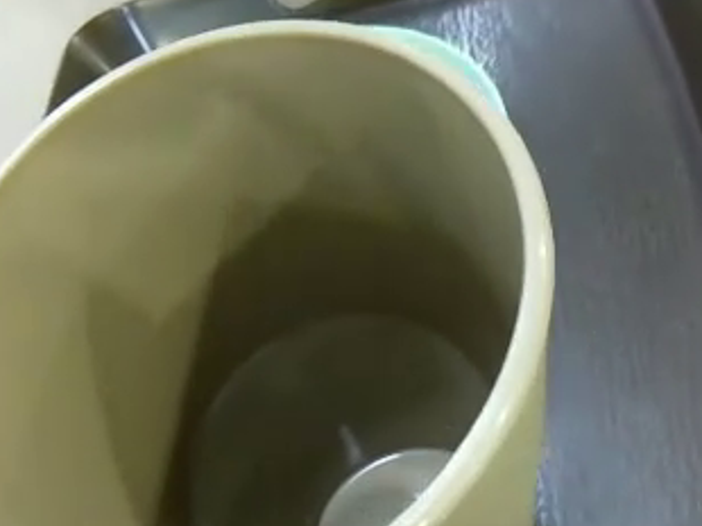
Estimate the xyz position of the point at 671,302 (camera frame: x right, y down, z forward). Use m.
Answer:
(0.103, 0.011, 0.250)

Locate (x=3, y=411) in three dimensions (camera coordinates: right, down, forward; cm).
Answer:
(-5.3, 2.1, 11.6)

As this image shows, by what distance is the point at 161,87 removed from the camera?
4.98 inches

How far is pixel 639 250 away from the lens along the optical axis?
26.3 centimetres

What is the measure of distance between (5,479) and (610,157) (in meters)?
0.238

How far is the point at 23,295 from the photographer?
0.405 ft

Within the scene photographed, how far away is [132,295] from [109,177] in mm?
23

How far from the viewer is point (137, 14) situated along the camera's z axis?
38.1 centimetres

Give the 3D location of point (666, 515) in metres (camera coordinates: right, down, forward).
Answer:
(0.090, 0.071, 0.215)

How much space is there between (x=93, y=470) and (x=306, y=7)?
287 millimetres

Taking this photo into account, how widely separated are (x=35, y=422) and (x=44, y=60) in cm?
35.5

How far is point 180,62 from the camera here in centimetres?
12.4

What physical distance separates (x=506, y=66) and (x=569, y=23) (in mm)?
36

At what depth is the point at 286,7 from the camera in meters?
0.377

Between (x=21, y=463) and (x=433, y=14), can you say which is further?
(x=433, y=14)

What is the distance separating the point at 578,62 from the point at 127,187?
0.231 metres

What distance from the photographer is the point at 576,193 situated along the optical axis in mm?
281

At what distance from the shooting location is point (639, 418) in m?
0.233

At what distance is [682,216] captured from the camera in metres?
0.265
